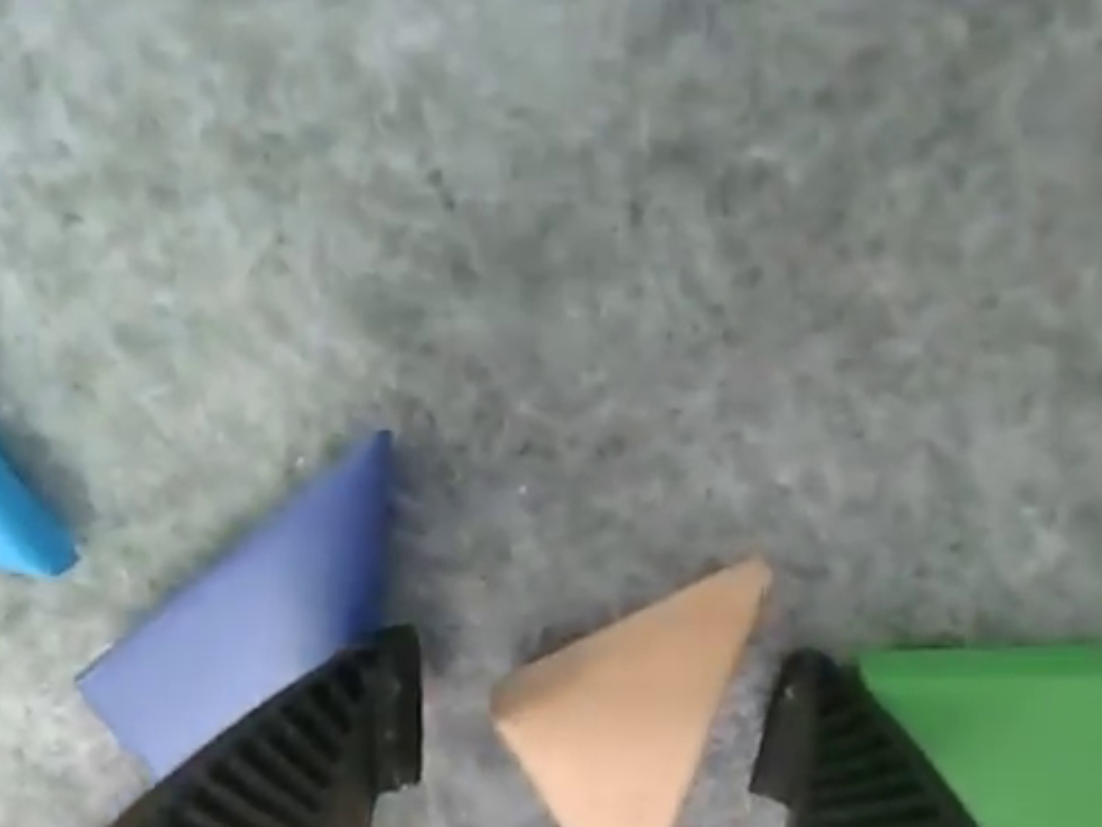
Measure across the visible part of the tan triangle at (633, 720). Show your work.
True size: about 2.3 cm
Opposite edges: (512, 672), (703, 748)
Apparent size = sqrt((703 - 512)^2 + (748 - 672)^2) = 206 px
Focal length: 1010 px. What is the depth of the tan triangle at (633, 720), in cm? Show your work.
Distance from the camera = focal length * true size / apparent size = 1010 * 2.3 / 206 = 11.3 cm
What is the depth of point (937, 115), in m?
0.101
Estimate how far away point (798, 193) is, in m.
0.105
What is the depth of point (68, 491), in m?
0.124
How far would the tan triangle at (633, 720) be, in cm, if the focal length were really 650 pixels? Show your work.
Distance from the camera = focal length * true size / apparent size = 650 * 2.3 / 206 = 7.3 cm
